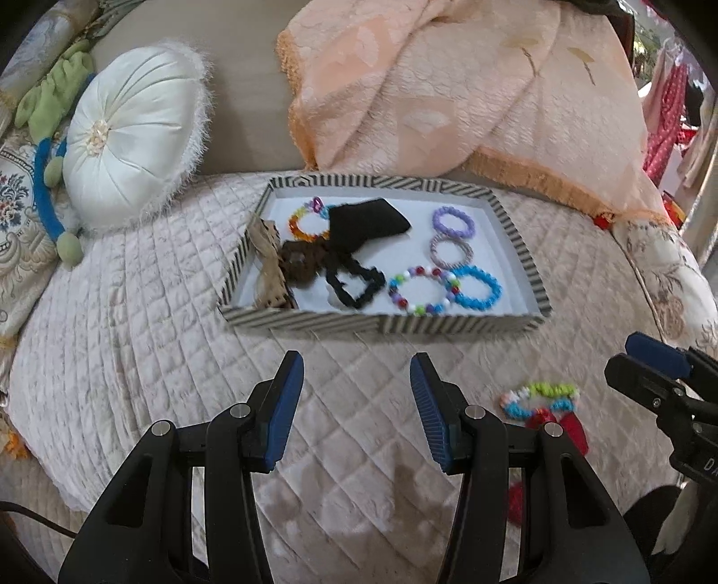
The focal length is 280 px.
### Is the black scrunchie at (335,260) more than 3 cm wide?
Yes

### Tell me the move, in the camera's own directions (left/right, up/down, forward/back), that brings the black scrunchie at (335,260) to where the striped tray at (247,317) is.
Left: 7.6 cm, down: 5.5 cm, back: 4.3 cm

